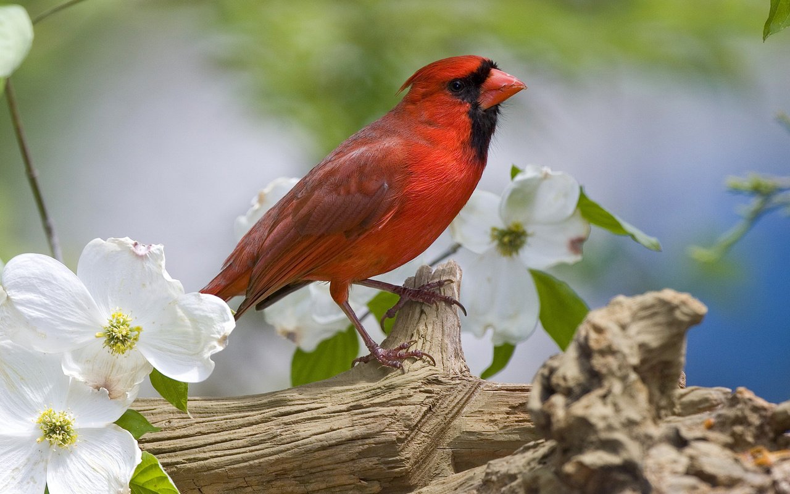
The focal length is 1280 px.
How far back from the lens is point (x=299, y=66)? Around 788 mm.
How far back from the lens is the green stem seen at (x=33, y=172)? Around 596 mm.
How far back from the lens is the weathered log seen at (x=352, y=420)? Around 518 mm.
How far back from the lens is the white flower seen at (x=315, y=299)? Around 631 mm.
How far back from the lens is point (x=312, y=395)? Around 546 mm.
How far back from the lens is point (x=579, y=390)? Around 413 mm.
